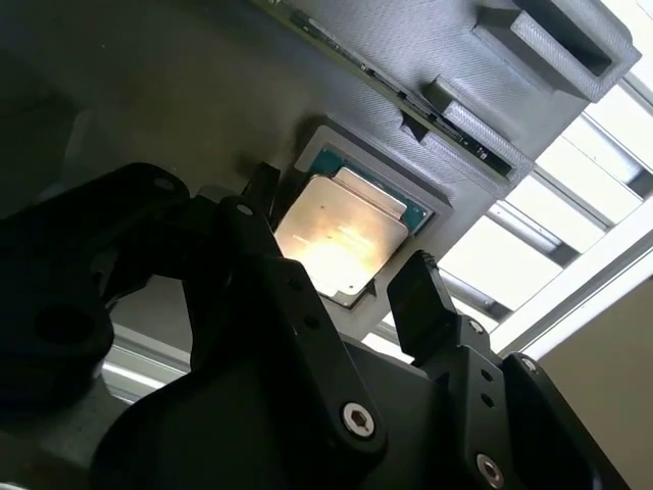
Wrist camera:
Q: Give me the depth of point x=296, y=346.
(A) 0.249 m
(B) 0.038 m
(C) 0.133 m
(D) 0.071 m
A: (D) 0.071 m
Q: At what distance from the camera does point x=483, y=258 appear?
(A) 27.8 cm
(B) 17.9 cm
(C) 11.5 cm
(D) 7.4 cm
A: (B) 17.9 cm
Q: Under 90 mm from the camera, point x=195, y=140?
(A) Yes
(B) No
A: (B) No
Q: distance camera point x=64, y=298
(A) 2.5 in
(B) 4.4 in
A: (A) 2.5 in
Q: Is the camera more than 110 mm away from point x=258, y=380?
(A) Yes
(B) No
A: (B) No
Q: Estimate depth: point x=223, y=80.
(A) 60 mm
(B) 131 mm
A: (B) 131 mm
